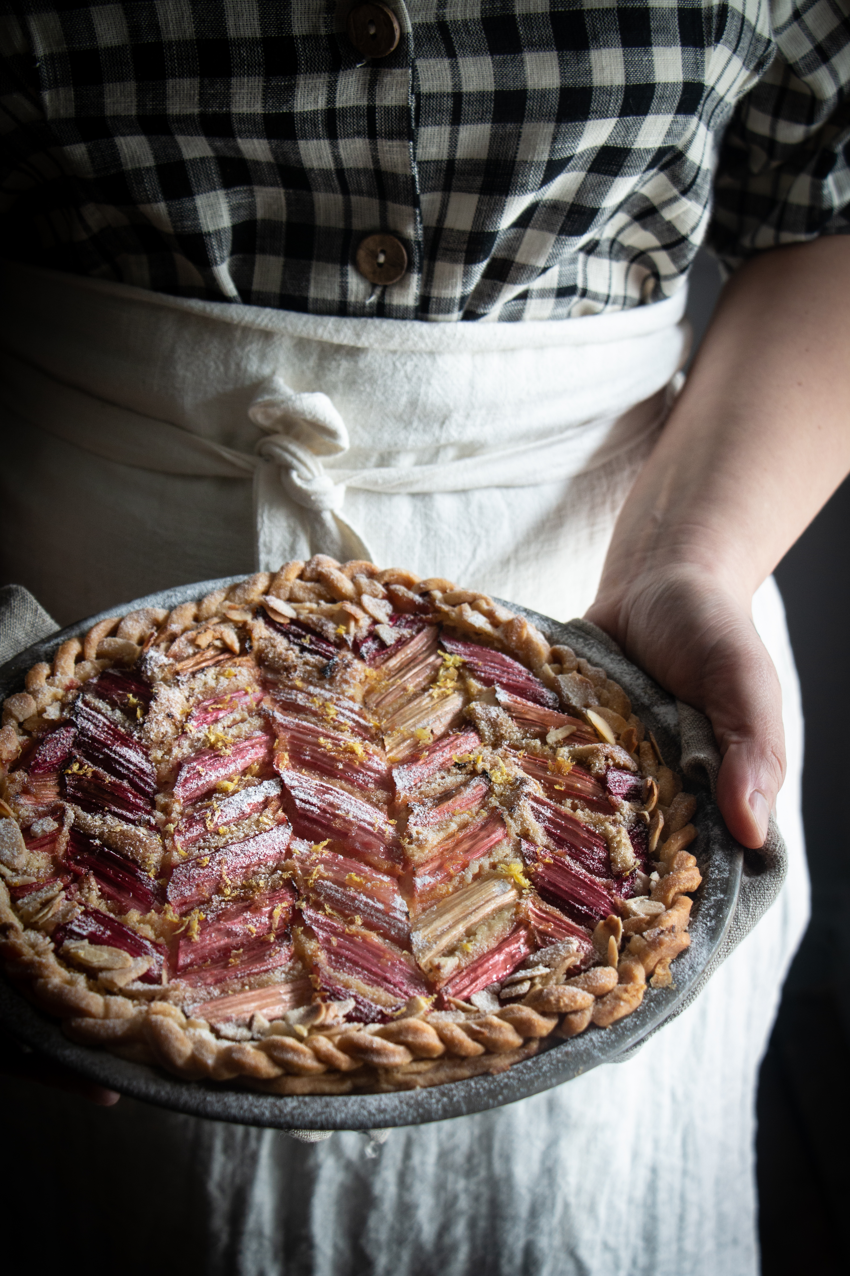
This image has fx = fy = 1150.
Query: Jaw opening for the knotted apron tie @ (301, 467) (cm)?
Result: 4.5 cm
Query: I need the width of the rhubarb strip @ (227, 867). (Unit: cm)
Result: 1.4 cm
Query: Guess the length of the rhubarb strip @ (227, 867). (Unit: cm)
Result: 5.1 cm
Query: Actual length of the knotted apron tie @ (301, 467), please. (Unit: cm)
Result: 8.3 cm
